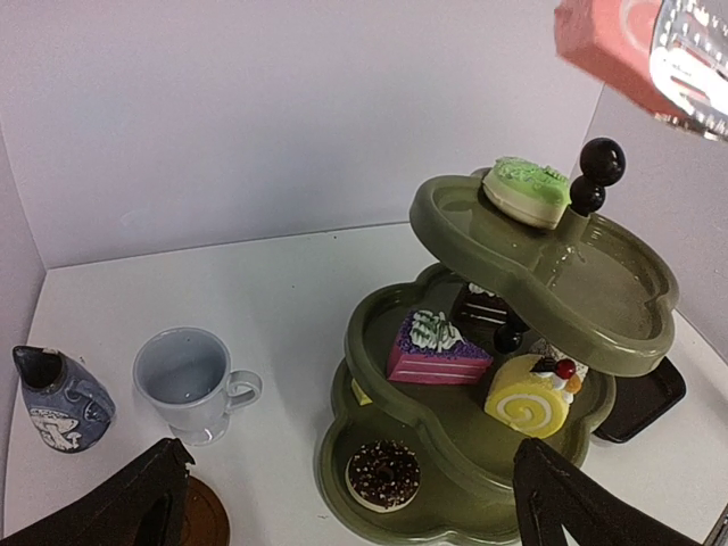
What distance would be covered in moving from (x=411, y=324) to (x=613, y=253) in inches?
6.53

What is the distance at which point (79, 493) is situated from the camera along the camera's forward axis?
0.262 metres

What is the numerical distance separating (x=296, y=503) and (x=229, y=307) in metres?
0.268

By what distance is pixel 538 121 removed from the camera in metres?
0.712

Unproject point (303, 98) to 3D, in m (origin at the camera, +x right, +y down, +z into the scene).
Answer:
(-0.071, -0.239, 0.514)

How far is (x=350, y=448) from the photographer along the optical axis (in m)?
0.350

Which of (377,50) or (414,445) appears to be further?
(377,50)

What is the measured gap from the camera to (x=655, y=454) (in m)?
0.359

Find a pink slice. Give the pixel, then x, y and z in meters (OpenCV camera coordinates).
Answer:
(427, 350), at (0.049, 0.056, 0.251)

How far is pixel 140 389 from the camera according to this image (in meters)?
0.272

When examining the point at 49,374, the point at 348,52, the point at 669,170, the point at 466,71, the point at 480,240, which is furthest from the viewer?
the point at 669,170

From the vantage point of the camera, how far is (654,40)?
0.281ft

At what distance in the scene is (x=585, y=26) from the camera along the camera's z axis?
0.092 metres

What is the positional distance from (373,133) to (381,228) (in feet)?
0.560

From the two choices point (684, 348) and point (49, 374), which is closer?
point (49, 374)

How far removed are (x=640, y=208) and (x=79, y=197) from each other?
1084mm

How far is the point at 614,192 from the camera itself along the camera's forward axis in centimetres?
76.8

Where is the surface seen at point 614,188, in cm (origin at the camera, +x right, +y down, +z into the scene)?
(62.2, -18.7, 76.6)
